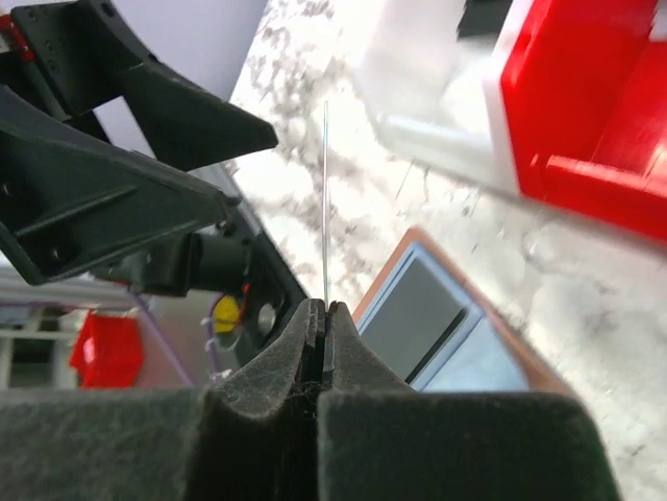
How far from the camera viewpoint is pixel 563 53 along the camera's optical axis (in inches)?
7.34

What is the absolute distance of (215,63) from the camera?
0.652 meters

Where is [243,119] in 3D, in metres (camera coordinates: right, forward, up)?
(-0.050, 0.254, 0.073)

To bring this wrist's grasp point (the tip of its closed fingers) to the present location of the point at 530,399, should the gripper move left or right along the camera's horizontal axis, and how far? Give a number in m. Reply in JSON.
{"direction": "right", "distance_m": 0.016}

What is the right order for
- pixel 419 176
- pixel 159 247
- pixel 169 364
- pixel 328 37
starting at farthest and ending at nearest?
pixel 169 364 → pixel 328 37 → pixel 159 247 → pixel 419 176

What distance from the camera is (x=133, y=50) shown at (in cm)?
24.1

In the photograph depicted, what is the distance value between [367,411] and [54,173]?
182mm

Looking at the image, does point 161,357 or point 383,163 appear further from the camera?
point 161,357

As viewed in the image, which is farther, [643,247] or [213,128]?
[213,128]

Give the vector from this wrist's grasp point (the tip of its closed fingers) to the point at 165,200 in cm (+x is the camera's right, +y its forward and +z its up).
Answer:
(-6.4, 2.9, 3.9)

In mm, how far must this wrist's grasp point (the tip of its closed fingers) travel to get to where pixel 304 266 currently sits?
277

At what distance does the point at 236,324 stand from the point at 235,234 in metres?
0.106

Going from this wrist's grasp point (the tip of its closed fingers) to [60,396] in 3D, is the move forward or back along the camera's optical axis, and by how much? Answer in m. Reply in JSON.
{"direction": "back", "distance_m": 0.115}

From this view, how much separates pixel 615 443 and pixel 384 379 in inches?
7.13

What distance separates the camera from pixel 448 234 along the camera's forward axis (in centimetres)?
29.6

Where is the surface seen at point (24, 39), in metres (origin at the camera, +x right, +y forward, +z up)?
(-0.139, 0.205, 0.095)

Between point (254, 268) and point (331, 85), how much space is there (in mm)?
203

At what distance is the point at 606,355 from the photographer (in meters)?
0.210

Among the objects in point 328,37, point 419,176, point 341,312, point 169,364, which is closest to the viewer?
point 341,312

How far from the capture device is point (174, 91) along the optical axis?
0.248 meters

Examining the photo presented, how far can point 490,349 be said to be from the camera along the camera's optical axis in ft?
0.820

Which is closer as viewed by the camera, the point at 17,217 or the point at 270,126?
the point at 17,217

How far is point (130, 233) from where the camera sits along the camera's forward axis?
0.186 metres

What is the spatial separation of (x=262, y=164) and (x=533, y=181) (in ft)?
1.221

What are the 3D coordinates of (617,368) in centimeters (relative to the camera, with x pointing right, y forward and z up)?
(13.2, 20.5, -5.5)

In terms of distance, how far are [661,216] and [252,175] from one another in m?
0.445

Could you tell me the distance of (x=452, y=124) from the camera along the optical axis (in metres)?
0.304
